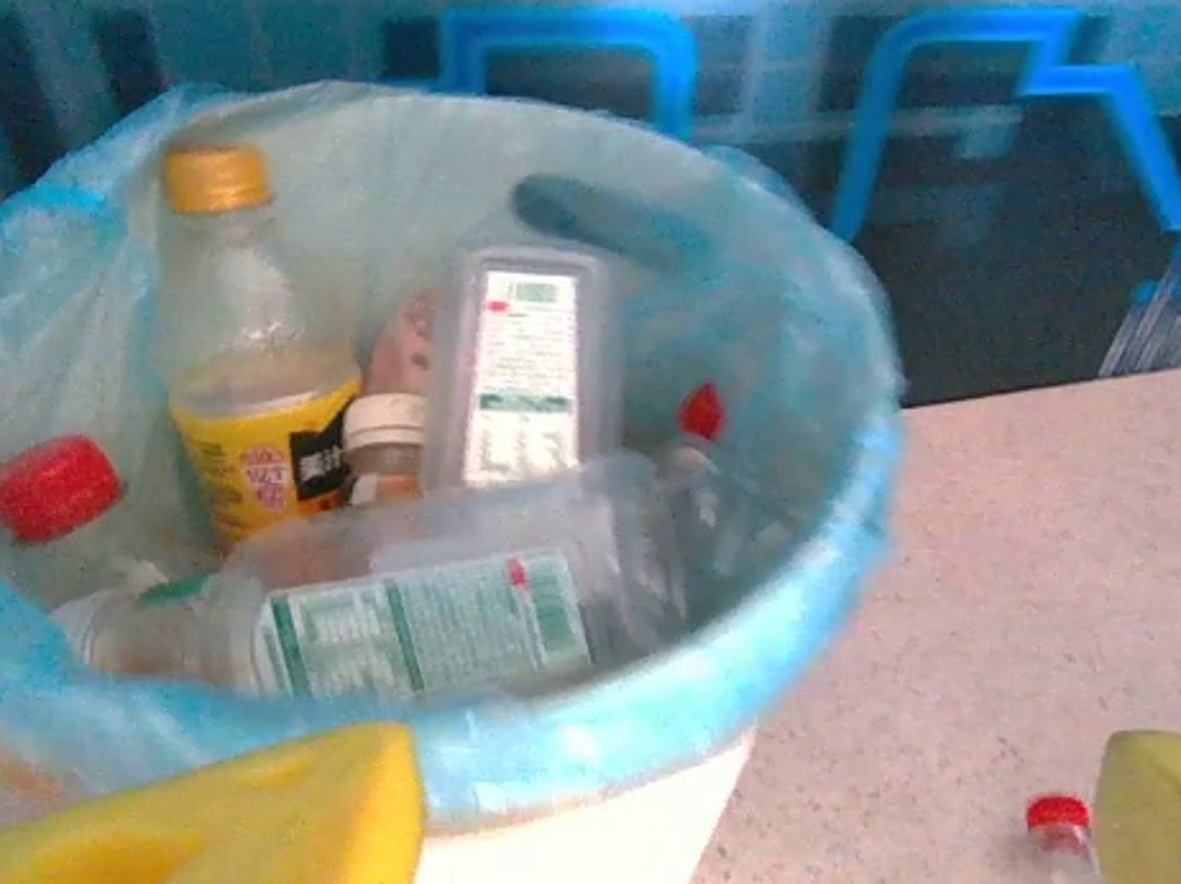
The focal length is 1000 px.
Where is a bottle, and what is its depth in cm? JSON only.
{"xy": [262, 374], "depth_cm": 33.3}
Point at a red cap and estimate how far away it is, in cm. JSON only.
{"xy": [52, 489], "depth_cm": 27.0}
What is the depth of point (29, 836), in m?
0.068
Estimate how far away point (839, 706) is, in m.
0.548
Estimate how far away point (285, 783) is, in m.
0.078
